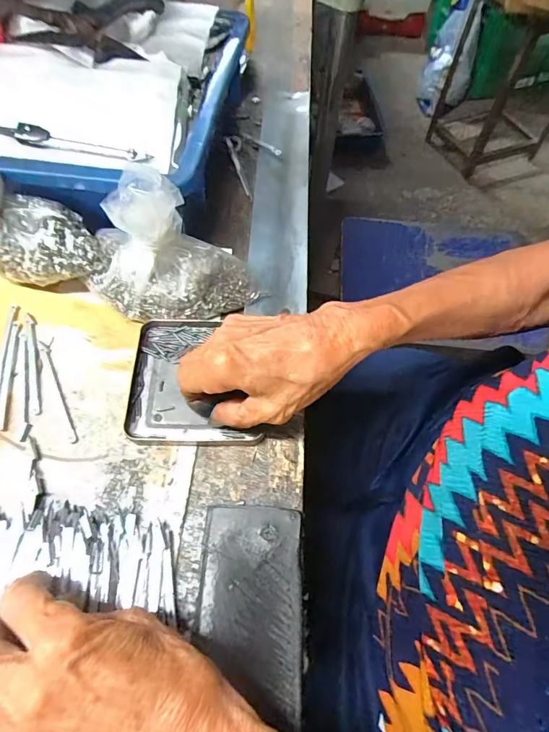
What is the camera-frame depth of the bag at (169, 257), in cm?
29.6
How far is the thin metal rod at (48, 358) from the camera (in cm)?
30.6
